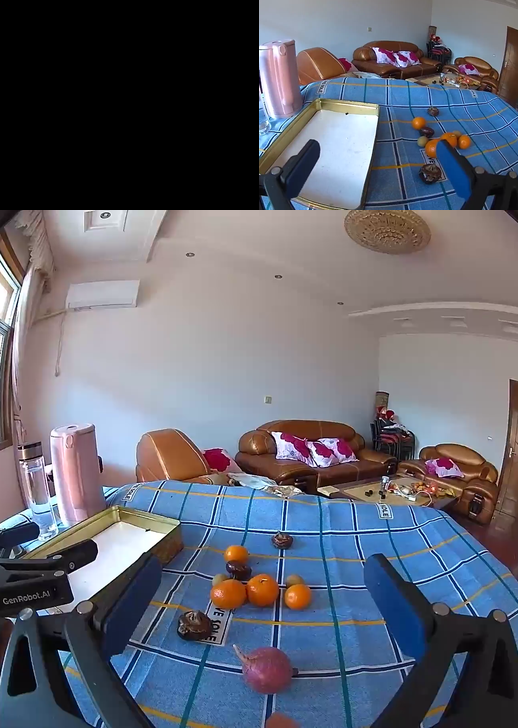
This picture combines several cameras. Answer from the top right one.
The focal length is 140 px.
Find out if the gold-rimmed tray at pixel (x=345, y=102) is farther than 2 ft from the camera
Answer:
No
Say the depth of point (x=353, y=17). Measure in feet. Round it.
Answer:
8 ft
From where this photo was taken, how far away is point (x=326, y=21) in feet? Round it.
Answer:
7 ft
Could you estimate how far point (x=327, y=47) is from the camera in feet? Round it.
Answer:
7 ft
